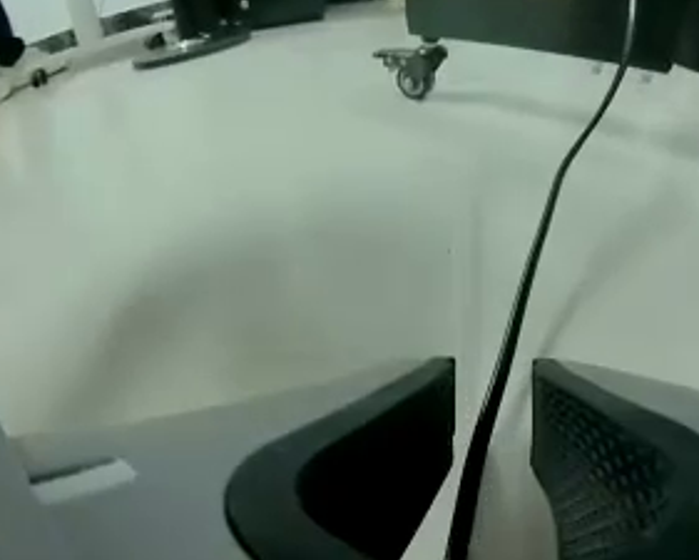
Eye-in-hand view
Compute the norm of the vector from the spot at (404,138) to the spot at (488,426). Answer in inches. Tell me briefly.
As the crow flies, the spot at (404,138) to the spot at (488,426) is 9.6 inches.
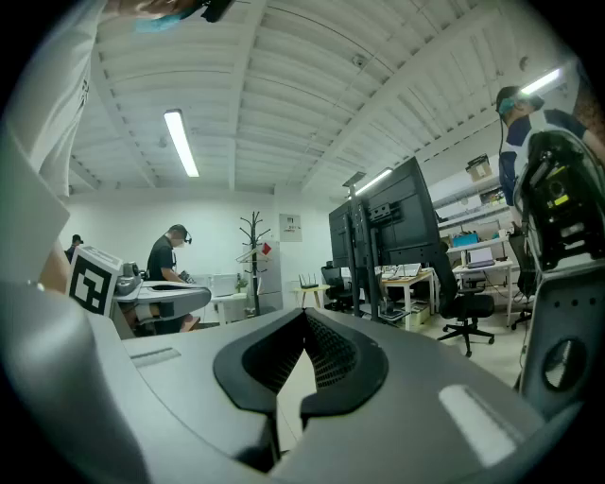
Compute the norm of the vector from the spot at (187,149) to the spot at (297,240). Answer in inches. Tell me briefly.
As the crow flies, the spot at (187,149) to the spot at (297,240) is 92.3 inches.
